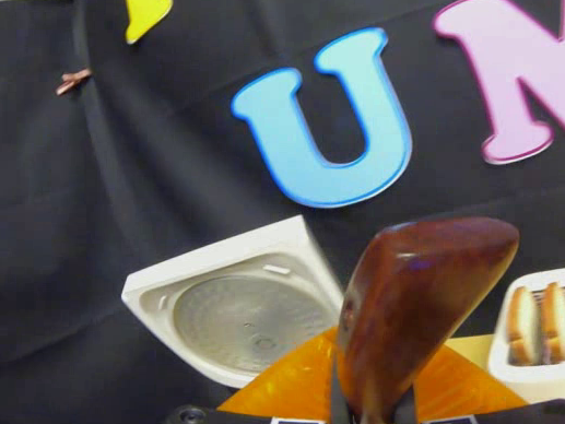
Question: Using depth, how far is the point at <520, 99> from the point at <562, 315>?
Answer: My estimate is 0.375 m.

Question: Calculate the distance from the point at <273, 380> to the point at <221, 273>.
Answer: I'd say 0.270 m.

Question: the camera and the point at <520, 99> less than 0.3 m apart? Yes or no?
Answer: no

